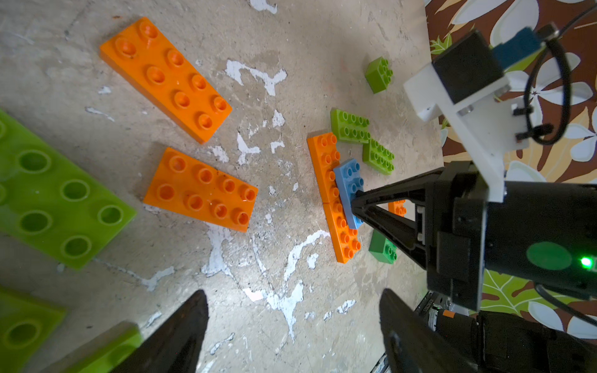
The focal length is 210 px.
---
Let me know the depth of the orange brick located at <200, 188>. Approximately 12.9 cm.
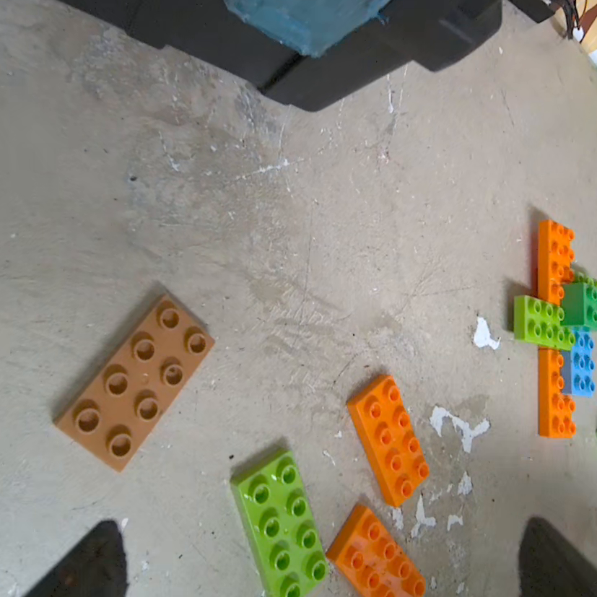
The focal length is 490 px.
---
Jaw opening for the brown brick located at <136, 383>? Around 3.3 cm, I'd say.
